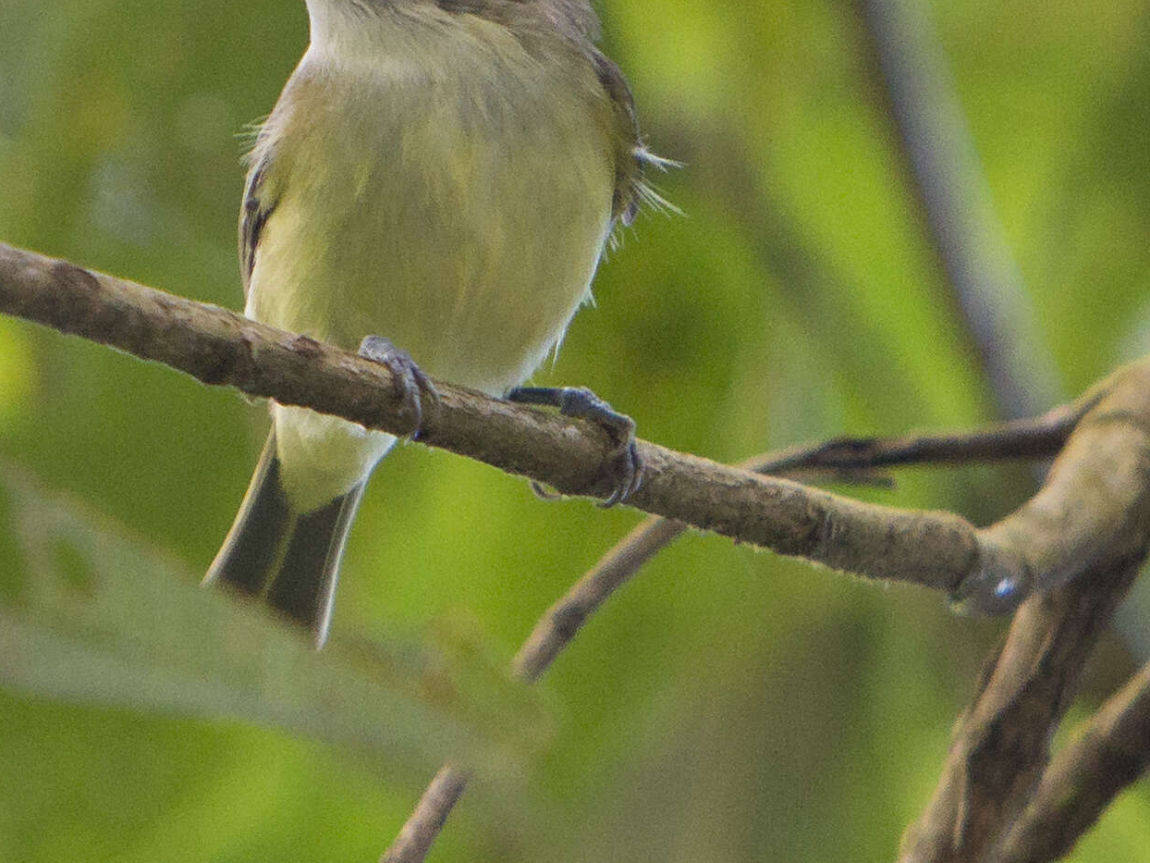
the branch at pixel column 372, row 389 depth	13.2 in
Distance (the branch at pixel column 372, row 389, the thin twig at pixel column 940, row 445)	3.4 in
lens-to-thin twig at pixel column 940, row 445 distance	14.9 in
the spot at column 557, row 162 distance from lens	21.2 in
the spot at column 526, row 203 range from camera	21.1 in
the spot at column 737, row 735 z-depth	22.1 in
